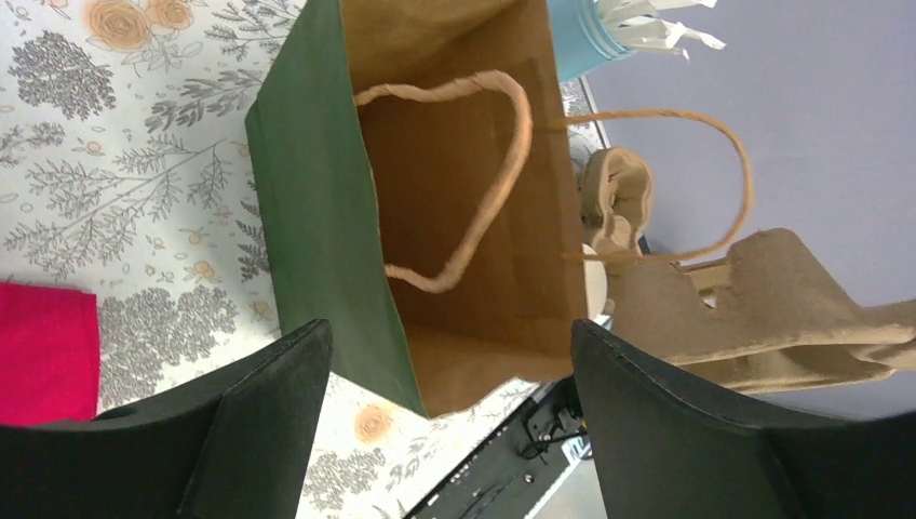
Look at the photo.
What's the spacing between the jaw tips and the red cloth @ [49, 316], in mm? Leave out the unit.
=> 341
